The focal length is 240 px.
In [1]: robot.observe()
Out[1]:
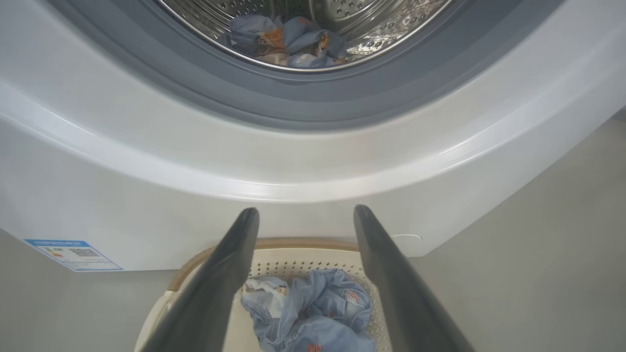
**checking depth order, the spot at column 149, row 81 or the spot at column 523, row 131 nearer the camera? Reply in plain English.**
That would be the spot at column 149, row 81.

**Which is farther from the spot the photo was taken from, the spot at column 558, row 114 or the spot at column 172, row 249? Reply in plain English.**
Looks like the spot at column 172, row 249.

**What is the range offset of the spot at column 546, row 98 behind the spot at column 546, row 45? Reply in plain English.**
My estimate is 2.6 cm.

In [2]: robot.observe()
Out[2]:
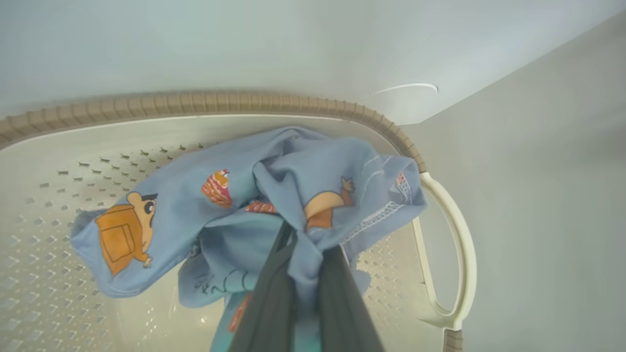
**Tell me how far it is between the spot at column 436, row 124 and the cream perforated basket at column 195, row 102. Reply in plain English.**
36.9 cm

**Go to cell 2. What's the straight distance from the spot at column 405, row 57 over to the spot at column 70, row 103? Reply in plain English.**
~21.2 cm

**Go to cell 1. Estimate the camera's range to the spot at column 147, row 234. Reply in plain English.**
28.7 cm, roughly.

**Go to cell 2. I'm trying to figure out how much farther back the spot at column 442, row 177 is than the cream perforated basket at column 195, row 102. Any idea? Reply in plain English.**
It's 22.6 cm farther away.

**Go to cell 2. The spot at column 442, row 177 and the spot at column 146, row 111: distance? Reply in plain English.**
~37.1 cm

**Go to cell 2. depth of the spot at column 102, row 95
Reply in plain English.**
I'd estimate 12.9 cm.

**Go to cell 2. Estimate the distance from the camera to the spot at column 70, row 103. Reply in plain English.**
I'd estimate 12.3 cm.

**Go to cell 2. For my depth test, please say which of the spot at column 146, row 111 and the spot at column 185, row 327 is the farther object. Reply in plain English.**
Probably the spot at column 185, row 327.

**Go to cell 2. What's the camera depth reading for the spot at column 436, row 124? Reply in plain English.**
The spot at column 436, row 124 sits about 38.7 cm away.

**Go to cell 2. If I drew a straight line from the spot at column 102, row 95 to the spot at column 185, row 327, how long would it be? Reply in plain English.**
Roughly 21.6 cm in a straight line.

